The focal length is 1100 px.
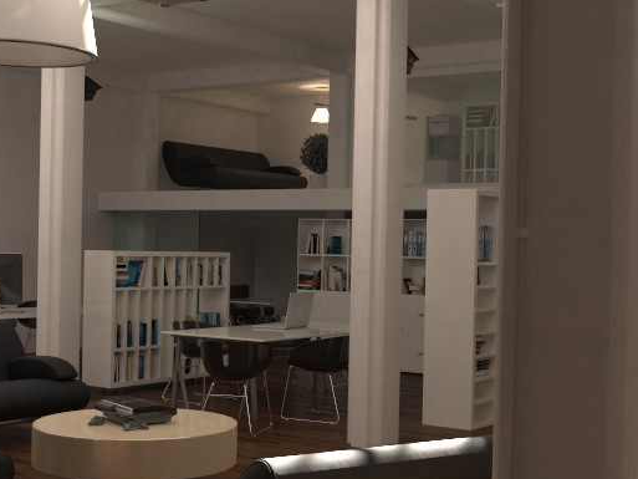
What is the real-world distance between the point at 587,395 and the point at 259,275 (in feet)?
72.3

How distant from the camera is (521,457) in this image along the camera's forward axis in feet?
10.7

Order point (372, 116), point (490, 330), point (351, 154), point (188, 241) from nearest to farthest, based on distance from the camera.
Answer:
point (372, 116) < point (490, 330) < point (351, 154) < point (188, 241)

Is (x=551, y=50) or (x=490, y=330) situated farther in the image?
(x=490, y=330)

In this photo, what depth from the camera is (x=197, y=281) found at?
1578cm

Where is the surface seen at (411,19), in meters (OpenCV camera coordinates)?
(1.33, -3.17, 15.94)

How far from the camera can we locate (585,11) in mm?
3181

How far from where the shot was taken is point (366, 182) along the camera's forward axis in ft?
36.4

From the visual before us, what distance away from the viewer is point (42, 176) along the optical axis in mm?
13891

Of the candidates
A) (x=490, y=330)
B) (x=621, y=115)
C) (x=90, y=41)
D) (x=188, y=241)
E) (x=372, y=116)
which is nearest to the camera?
(x=621, y=115)

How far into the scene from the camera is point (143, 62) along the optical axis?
20.4 m

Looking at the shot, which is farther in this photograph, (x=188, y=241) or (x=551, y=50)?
(x=188, y=241)

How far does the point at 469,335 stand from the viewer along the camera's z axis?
12316mm

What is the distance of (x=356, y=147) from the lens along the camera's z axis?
11.3 m

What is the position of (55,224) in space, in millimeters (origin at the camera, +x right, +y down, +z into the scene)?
(-3290, -185, 13840)

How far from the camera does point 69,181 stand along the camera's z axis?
13929 millimetres

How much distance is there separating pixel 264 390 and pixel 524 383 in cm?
1233

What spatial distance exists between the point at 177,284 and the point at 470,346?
16.1 ft

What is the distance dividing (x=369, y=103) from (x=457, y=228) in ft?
6.89

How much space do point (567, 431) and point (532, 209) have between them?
2.15 feet

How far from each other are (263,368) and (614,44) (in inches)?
360

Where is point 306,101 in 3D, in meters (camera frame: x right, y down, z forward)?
(-0.27, -3.04, 24.40)
